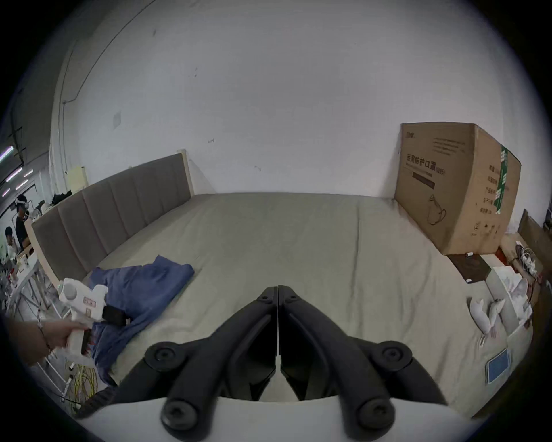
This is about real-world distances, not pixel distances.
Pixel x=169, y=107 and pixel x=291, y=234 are 134.8 cm apart.
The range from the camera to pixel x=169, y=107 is 90.9 cm.
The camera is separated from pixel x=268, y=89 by 77.5 cm.
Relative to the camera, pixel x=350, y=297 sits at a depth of 34.2 cm.
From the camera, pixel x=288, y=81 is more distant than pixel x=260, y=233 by 10.3 cm.
